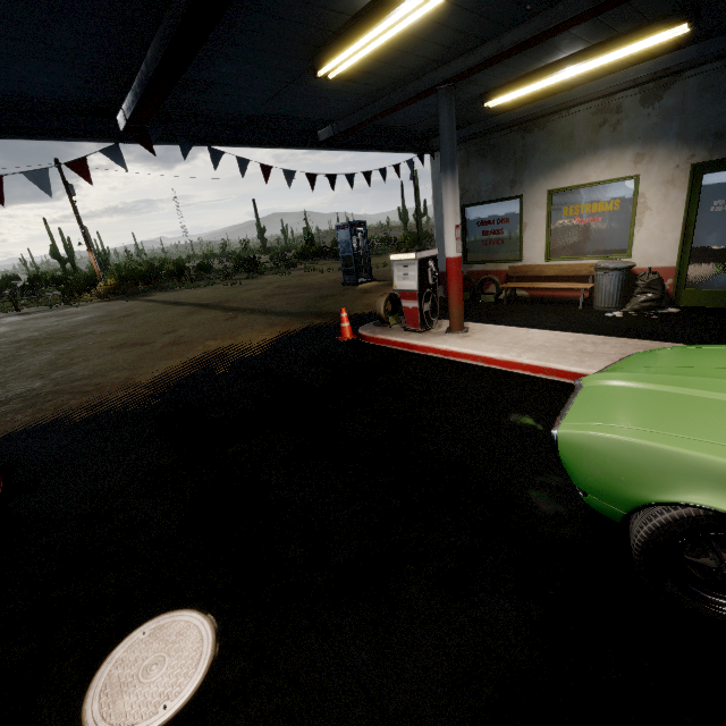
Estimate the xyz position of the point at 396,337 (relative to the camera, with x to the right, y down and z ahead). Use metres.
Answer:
(0.65, -0.50, 7.04)

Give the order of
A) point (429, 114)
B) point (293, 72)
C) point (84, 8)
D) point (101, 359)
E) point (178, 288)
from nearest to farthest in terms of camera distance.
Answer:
point (84, 8) → point (293, 72) → point (429, 114) → point (101, 359) → point (178, 288)

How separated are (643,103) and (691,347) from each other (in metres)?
6.34

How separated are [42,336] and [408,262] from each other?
44.0 ft

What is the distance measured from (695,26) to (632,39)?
0.68 m

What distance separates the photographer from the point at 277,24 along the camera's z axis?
12.3 ft

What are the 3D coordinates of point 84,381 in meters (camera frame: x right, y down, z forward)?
(-5.81, 0.39, 7.57)

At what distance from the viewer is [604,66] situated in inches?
246

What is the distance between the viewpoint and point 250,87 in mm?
5141

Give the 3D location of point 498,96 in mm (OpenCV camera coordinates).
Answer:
(2494, -4895, 6680)

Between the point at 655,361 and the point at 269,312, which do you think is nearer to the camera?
the point at 655,361

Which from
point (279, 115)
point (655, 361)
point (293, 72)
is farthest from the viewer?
point (279, 115)

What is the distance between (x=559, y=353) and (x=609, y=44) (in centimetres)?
451

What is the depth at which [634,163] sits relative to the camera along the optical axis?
6988 mm

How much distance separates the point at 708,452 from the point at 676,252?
23.6 ft

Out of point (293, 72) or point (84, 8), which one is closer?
point (84, 8)

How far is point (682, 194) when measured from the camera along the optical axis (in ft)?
21.7

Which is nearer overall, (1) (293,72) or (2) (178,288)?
(1) (293,72)

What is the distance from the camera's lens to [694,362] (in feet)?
8.82

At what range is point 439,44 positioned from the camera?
4.67 m

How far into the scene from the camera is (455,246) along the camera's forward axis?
6.27m

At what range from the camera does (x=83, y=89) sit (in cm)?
452

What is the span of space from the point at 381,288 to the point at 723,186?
394 inches
